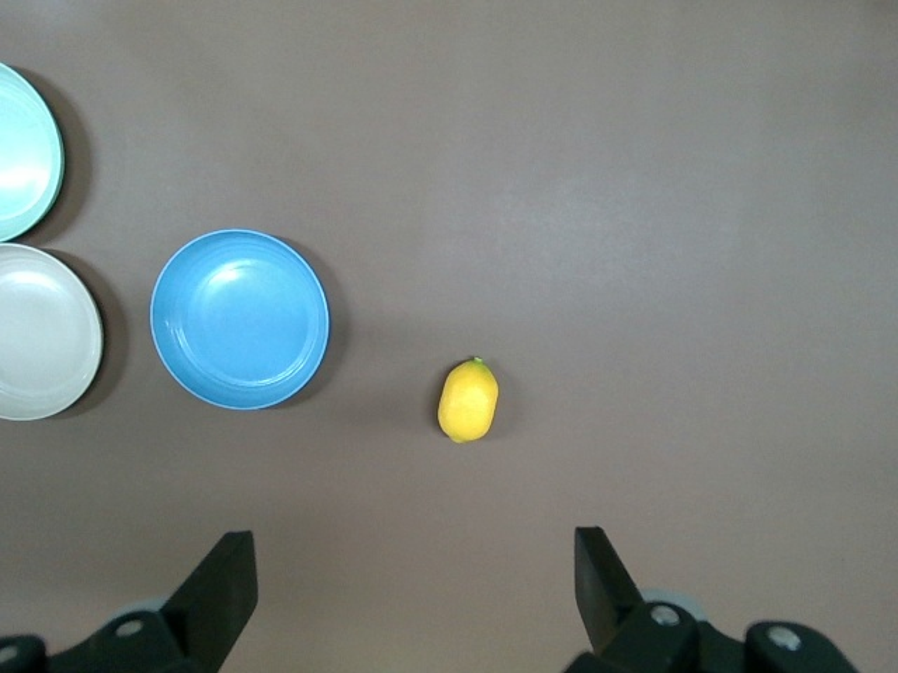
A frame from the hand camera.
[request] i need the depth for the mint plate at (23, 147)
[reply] It's 23.5 inches away.
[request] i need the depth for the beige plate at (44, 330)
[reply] It's 24.5 inches away.
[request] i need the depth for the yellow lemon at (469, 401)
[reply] It's 21.8 inches away.
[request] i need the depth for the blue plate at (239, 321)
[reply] It's 24.2 inches away.
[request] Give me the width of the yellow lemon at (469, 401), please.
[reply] I'd put it at 2.4 inches.
